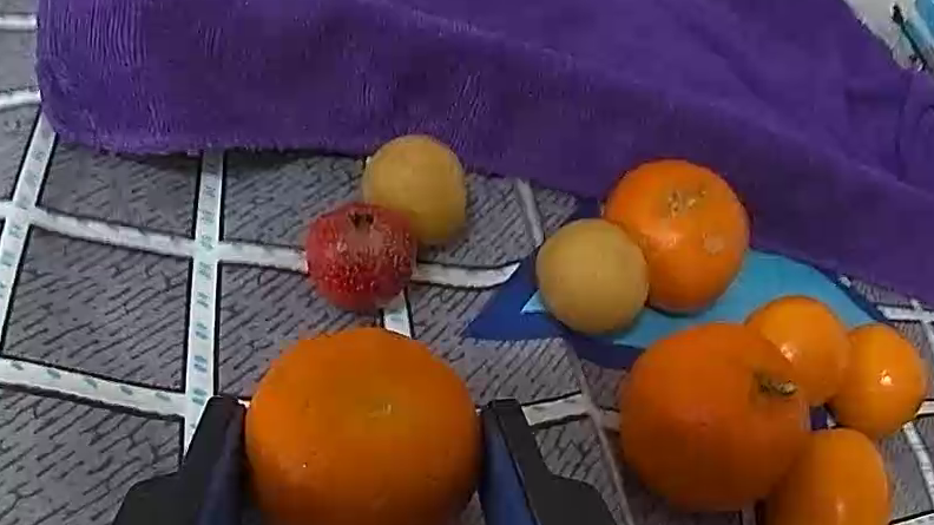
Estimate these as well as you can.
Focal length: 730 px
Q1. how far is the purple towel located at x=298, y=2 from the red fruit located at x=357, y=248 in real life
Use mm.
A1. Roughly 61 mm

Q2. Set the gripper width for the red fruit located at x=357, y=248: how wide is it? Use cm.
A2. Roughly 2.3 cm

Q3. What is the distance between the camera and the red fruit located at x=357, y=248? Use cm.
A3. Roughly 14.7 cm

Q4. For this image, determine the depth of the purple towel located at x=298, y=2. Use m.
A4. Roughly 0.164 m

